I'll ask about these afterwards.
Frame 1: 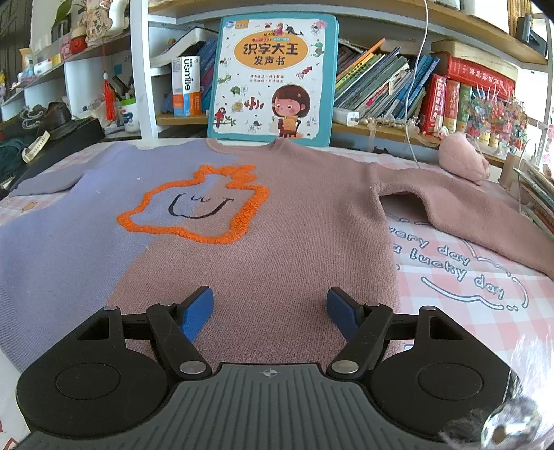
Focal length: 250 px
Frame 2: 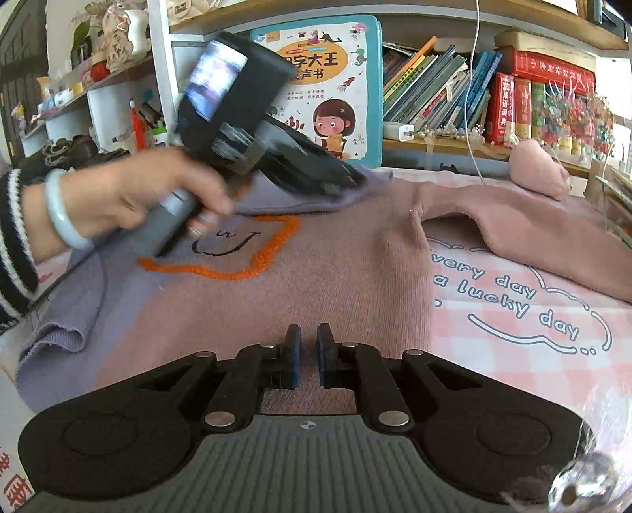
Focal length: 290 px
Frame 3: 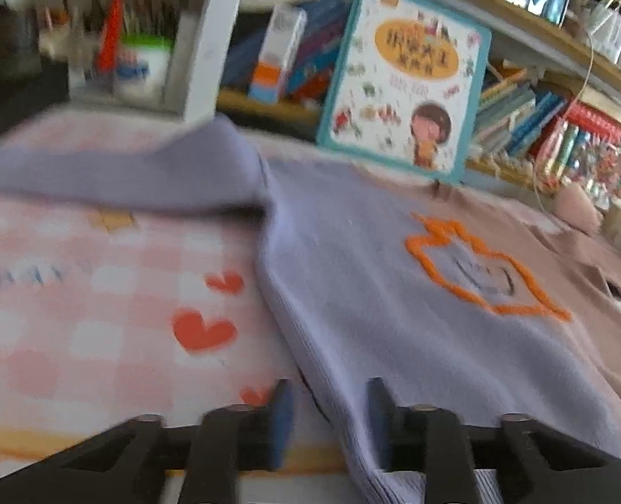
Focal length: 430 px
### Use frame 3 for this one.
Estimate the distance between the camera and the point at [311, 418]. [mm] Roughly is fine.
182 mm

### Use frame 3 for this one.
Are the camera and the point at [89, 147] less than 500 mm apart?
Yes

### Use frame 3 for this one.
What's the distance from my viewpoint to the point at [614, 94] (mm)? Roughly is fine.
725 mm

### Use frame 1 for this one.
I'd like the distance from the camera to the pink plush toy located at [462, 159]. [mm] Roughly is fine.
353 mm

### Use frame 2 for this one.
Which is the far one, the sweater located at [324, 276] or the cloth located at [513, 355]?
The sweater

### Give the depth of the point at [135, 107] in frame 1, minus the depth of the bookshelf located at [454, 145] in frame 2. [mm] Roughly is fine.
164 mm

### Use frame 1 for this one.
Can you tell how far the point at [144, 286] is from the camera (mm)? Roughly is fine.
165 mm

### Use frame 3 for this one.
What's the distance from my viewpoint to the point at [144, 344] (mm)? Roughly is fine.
193 mm

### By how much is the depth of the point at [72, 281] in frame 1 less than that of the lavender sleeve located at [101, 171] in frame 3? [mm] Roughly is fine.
181 mm

